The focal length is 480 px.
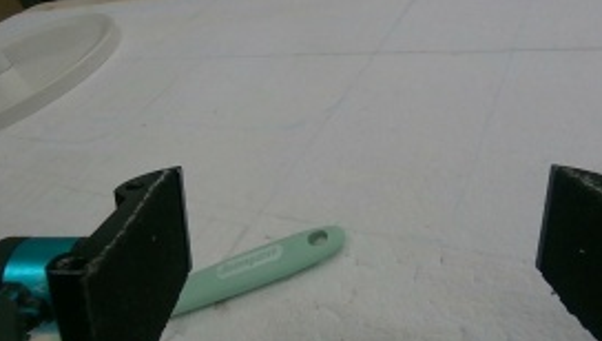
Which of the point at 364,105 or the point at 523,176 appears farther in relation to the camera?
the point at 364,105

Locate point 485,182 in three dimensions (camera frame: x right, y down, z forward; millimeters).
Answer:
(66, 4, 170)

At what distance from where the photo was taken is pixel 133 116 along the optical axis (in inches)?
11.77

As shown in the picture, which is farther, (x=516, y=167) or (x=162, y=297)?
(x=516, y=167)

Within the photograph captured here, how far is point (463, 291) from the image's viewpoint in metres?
0.139

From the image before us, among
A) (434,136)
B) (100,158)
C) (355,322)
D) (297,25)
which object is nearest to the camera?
(355,322)

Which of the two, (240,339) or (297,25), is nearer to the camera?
(240,339)

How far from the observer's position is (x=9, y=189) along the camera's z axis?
0.904 ft

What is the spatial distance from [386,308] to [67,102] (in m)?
0.297

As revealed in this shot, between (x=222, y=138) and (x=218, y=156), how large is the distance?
0.014 m

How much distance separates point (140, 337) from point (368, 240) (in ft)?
0.329

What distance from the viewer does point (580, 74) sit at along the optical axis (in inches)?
7.88

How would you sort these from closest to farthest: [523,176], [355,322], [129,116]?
[355,322] → [523,176] → [129,116]

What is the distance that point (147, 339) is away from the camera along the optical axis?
0.082 metres

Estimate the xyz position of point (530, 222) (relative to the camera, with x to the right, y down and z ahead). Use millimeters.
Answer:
(73, 17, 151)

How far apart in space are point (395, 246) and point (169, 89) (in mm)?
208

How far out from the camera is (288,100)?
0.839 feet

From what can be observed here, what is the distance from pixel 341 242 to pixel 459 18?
0.168 m

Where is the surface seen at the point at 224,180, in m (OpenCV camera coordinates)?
(-0.034, 0.005, 0.219)

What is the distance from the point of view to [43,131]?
1.063 feet

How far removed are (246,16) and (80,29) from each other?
0.590 feet

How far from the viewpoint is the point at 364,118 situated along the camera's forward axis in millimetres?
223

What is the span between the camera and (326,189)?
0.193 metres
